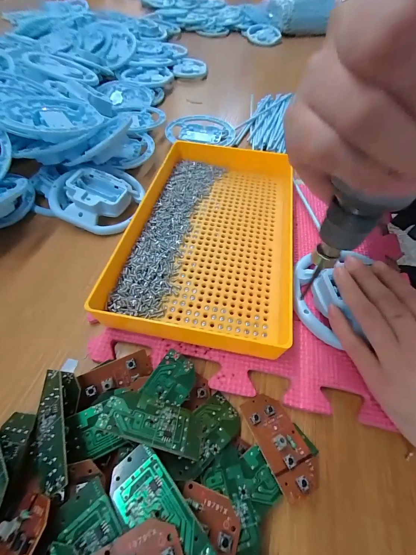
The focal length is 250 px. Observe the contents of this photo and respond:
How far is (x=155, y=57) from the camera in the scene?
54.1cm

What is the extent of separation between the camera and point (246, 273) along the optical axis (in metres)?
0.229

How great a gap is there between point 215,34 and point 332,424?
1.037 meters

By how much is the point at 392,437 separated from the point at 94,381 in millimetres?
216

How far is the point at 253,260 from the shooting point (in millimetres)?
238

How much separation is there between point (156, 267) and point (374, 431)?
0.209 meters

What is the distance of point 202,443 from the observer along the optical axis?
0.509 ft

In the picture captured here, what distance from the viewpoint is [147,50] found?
0.558 metres

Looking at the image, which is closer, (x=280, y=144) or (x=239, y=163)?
(x=239, y=163)

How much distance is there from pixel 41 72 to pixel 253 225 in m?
0.395

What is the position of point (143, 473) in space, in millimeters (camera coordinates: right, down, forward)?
(-35, 106, 134)

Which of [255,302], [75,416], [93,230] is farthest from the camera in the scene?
[93,230]

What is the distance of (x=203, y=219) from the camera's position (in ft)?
0.877

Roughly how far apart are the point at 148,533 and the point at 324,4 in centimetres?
127.1

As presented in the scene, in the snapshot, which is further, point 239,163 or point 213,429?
point 239,163

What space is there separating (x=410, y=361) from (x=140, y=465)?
175mm

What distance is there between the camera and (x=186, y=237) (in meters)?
0.252

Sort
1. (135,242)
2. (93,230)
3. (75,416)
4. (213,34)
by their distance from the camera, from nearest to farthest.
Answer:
(75,416) → (135,242) → (93,230) → (213,34)

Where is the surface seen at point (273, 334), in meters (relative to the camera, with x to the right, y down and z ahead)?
(0.052, 0.045, 0.194)

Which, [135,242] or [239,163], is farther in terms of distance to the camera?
[239,163]

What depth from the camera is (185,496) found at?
13.4 centimetres

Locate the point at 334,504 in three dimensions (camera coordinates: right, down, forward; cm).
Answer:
(8.1, 14.5, 15.8)

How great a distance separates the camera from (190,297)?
0.212m
